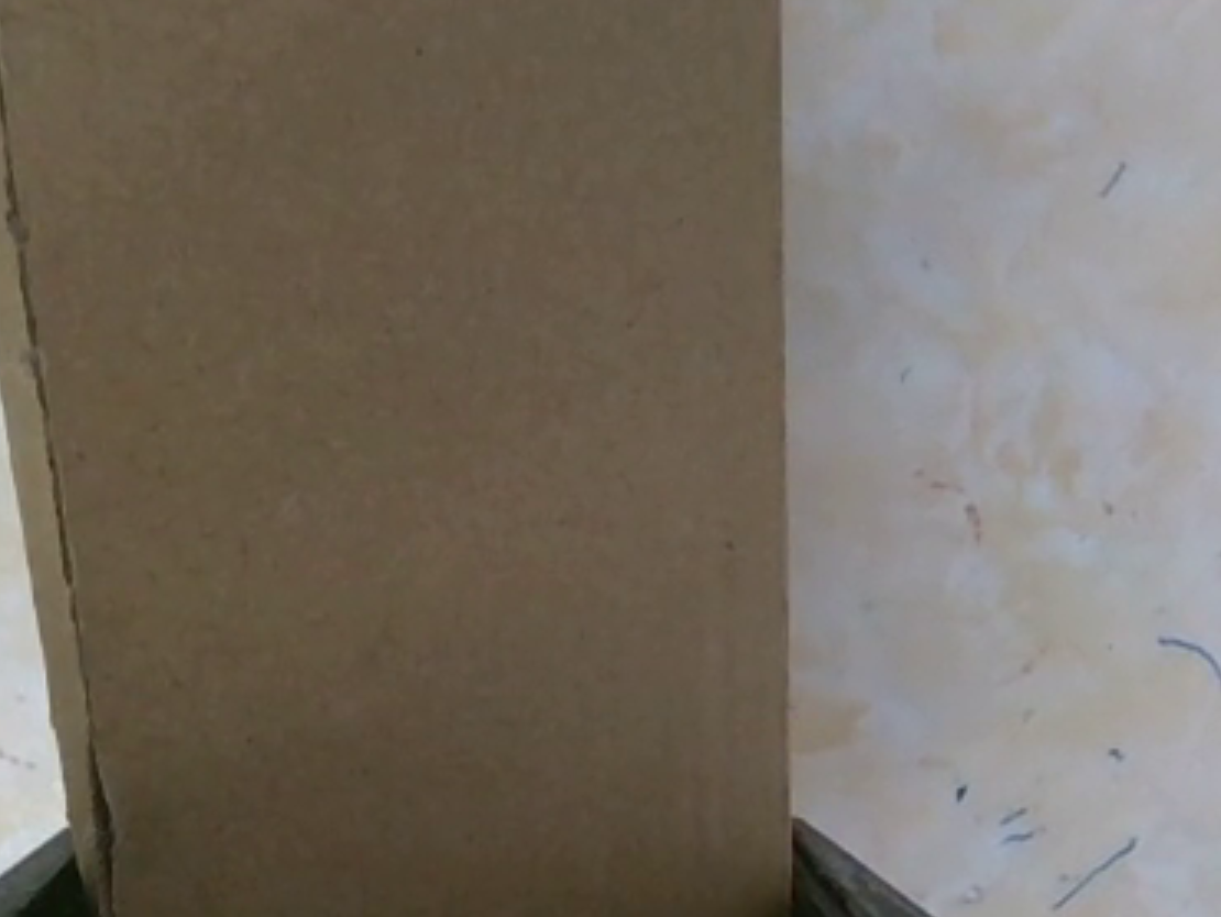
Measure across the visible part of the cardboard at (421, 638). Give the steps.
True size ~ 5.9 cm
Edge pixels: (46, 643), (782, 635)
Apparent size = sqrt((782 - 46)**2 + (643 - 635)**2) = 736 px
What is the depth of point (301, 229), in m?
0.101
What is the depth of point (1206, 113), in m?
0.280
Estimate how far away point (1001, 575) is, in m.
0.307
